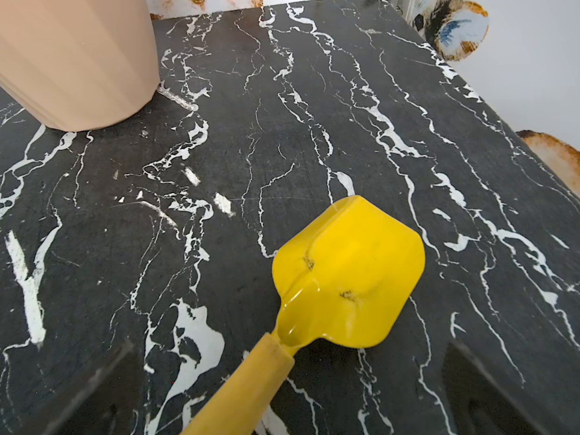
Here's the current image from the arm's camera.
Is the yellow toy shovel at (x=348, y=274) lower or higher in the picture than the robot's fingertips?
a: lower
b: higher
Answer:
b
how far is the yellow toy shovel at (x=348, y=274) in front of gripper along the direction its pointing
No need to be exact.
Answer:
2 in.
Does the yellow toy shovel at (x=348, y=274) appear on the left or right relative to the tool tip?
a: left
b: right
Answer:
b
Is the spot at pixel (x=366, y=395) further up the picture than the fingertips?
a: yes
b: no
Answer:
b
